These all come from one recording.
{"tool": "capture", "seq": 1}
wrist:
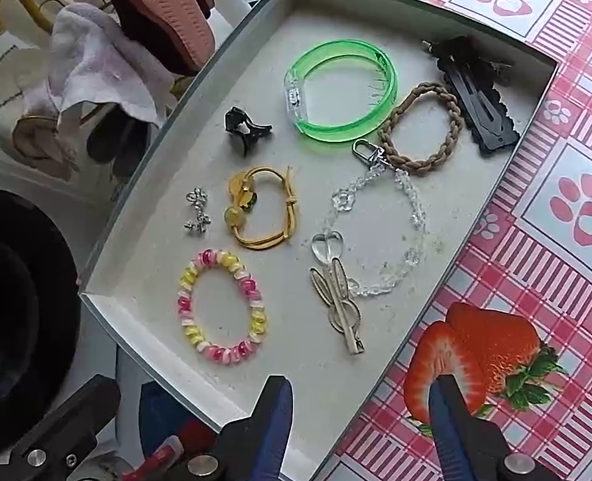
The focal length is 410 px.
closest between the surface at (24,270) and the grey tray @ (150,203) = the grey tray @ (150,203)
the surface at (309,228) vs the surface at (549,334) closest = the surface at (549,334)
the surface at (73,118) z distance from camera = 0.456 m
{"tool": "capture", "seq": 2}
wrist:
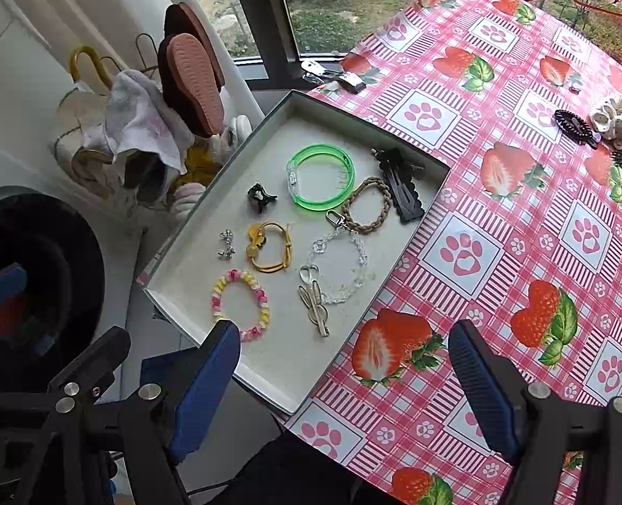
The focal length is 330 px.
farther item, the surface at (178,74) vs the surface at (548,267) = the surface at (178,74)
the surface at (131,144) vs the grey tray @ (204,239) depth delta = 0.097 m
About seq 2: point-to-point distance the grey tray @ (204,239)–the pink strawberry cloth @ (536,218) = 0.384 m
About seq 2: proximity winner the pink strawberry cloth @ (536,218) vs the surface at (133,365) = the pink strawberry cloth @ (536,218)
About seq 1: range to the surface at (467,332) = 0.211 m
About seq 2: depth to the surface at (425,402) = 0.288 m
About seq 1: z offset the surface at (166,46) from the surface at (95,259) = 0.215 m
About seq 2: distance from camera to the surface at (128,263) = 0.941 m
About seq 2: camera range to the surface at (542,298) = 0.285 m
